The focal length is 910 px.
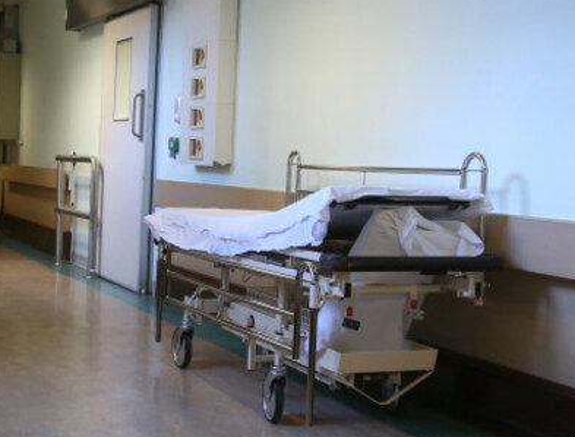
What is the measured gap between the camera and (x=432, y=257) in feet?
11.8

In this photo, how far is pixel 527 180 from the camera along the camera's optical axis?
380cm

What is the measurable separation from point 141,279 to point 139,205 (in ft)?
2.07

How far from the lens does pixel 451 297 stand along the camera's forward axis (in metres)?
4.35

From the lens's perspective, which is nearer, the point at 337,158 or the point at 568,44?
the point at 568,44

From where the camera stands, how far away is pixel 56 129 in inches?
415

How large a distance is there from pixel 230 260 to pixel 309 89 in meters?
1.45

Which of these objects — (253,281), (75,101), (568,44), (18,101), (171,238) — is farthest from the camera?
(18,101)

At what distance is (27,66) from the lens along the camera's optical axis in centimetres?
1184

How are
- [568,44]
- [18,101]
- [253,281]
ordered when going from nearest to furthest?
[568,44], [253,281], [18,101]

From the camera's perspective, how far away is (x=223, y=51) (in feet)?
20.5

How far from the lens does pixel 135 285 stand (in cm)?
766

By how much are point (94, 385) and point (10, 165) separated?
8219 millimetres

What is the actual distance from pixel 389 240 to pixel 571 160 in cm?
79

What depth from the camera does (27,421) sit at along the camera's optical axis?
3899 millimetres

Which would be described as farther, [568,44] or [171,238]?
[171,238]

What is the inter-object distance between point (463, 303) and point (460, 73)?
1071 millimetres

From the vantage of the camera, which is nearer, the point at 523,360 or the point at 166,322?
the point at 523,360

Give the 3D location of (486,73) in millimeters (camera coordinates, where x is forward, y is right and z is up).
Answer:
(4013, 882, 642)

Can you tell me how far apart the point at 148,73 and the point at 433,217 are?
14.0 ft

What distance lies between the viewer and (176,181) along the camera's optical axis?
23.3 ft

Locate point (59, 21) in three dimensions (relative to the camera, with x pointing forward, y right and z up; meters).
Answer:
(10.52, -2.63, 2.28)

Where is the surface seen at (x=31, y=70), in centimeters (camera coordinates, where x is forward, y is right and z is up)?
(1165, -326, 188)
